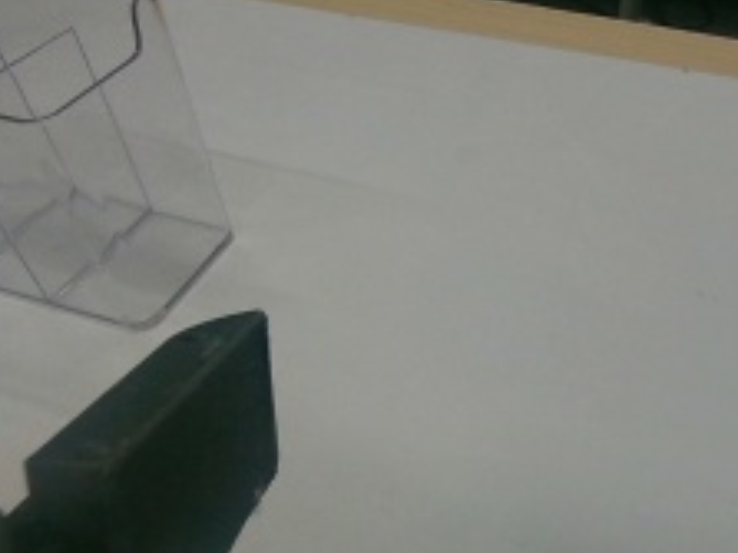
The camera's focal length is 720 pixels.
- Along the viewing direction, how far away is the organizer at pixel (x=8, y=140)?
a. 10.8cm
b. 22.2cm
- b
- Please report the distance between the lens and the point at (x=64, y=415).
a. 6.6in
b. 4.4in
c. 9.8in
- c
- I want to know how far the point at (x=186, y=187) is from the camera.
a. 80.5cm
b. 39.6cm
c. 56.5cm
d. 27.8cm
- d
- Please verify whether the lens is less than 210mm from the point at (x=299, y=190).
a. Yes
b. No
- b
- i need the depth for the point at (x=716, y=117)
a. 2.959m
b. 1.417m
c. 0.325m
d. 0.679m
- c
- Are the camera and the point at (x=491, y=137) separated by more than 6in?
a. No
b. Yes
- b
